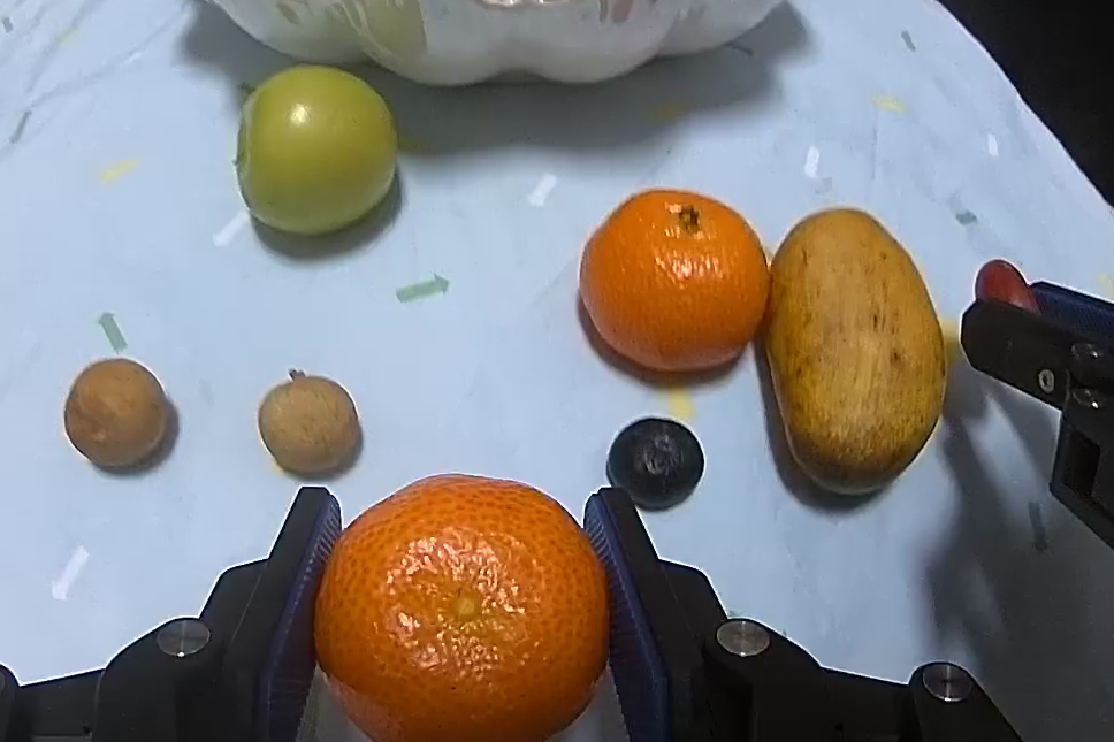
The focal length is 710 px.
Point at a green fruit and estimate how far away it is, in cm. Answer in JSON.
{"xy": [317, 148], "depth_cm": 17.6}
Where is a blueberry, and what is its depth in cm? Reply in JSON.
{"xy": [654, 461], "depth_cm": 15.0}
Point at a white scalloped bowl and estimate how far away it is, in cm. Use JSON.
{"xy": [470, 28], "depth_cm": 18.1}
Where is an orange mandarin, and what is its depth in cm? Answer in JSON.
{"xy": [460, 620], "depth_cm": 8.6}
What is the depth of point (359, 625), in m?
0.09
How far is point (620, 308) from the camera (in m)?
0.16
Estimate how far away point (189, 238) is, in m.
0.20
